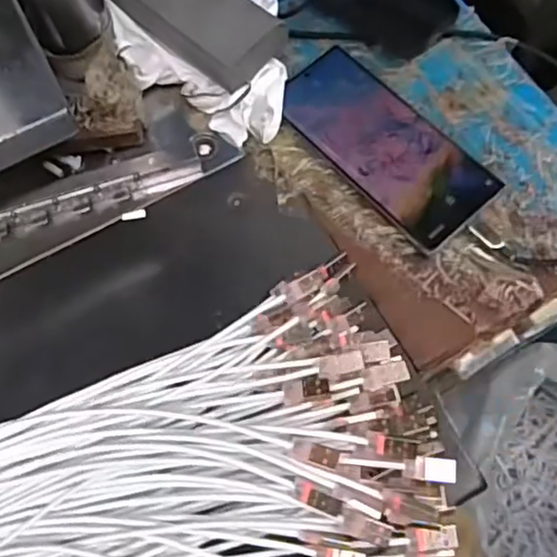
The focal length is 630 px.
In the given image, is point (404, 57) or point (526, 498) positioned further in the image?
point (526, 498)

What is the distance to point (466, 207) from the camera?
0.408 m

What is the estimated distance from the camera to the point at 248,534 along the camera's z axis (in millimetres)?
348

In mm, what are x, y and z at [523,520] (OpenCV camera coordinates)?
(365, 359, 981)

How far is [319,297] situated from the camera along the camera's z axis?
1.268 ft

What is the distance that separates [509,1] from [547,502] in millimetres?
1097

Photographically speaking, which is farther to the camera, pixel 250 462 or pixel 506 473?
pixel 506 473

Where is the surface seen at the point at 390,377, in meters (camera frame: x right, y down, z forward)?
(0.064, 0.056, 0.368)

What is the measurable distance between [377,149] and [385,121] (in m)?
0.024

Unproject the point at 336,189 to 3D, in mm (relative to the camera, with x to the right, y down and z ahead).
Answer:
(40, -61, 427)

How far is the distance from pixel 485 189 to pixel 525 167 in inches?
1.61

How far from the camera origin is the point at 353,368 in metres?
0.363

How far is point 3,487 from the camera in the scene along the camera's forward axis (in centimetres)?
35.6

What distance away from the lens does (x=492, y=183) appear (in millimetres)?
414

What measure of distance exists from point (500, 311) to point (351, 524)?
0.521 feet

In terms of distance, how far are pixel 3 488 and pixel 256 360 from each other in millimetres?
160

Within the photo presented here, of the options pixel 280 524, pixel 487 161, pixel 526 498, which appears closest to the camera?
pixel 280 524

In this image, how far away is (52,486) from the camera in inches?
13.98

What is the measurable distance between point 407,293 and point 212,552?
19.0 centimetres

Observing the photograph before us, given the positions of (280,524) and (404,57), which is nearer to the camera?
(280,524)

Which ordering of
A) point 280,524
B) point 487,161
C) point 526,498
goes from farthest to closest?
point 526,498 > point 487,161 > point 280,524

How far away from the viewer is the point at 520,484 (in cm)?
99.1

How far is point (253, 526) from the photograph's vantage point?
35.0 cm
